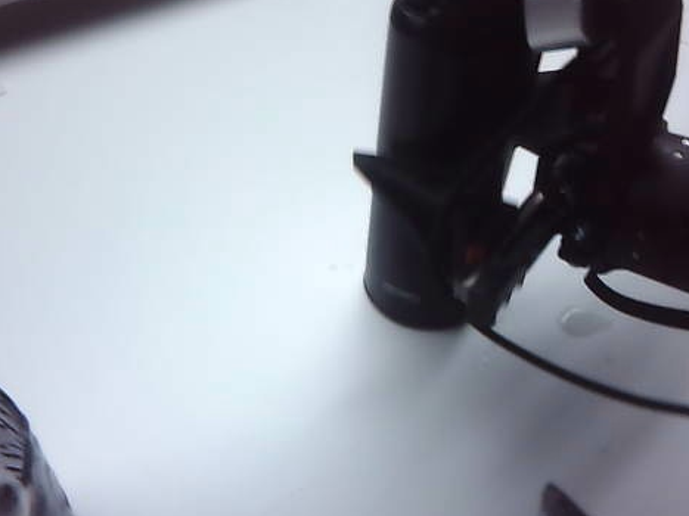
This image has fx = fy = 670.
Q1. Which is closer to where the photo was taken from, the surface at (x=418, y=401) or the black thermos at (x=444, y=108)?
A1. black thermos at (x=444, y=108)

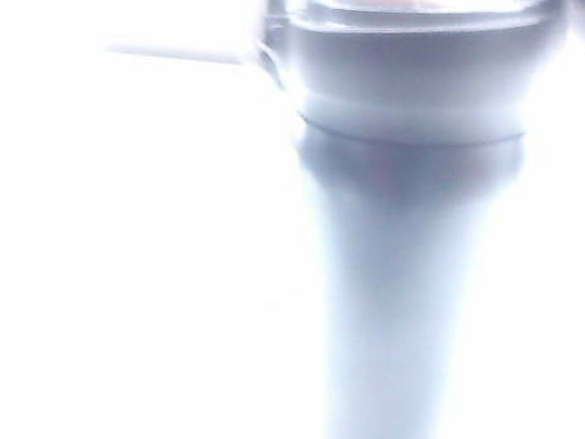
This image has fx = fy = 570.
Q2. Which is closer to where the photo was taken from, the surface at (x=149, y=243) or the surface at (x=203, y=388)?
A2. surface at (x=203, y=388)

